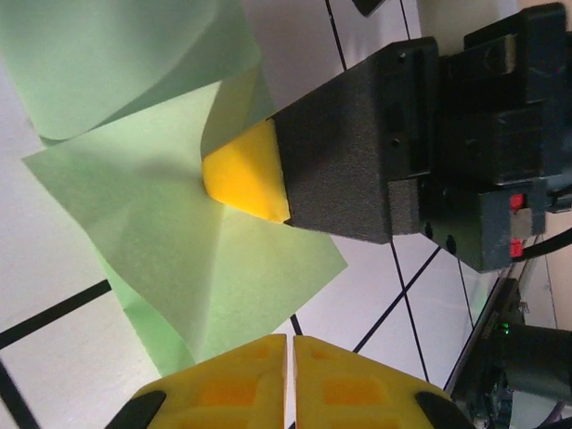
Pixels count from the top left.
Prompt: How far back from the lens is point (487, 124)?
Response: 94 mm

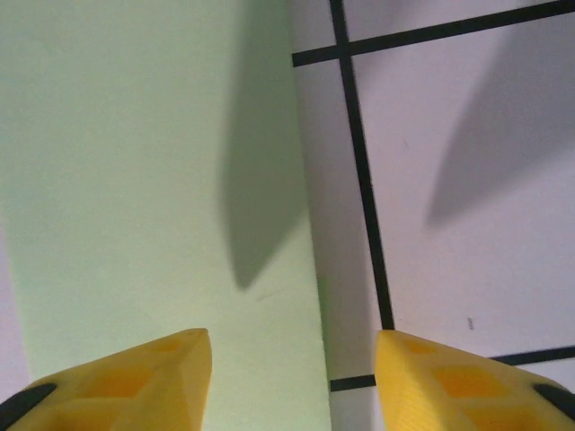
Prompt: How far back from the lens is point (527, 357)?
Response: 107 mm

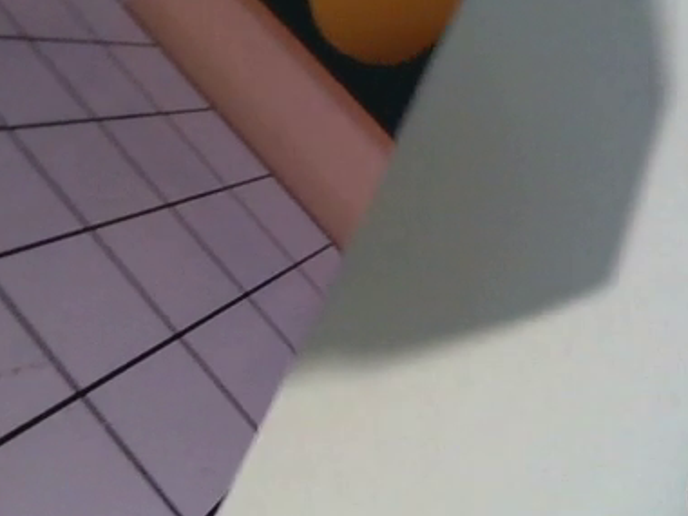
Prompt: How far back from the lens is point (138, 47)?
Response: 754 mm

